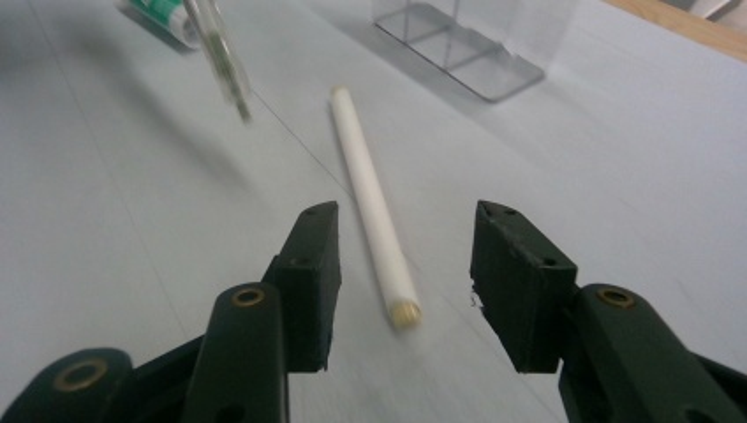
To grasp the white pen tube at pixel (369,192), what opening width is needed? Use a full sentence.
Width-wise, the white pen tube at pixel (369,192) comes in at 0.013 meters.
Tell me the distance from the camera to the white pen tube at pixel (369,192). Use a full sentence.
Looking through the camera, the white pen tube at pixel (369,192) is about 0.182 meters away.
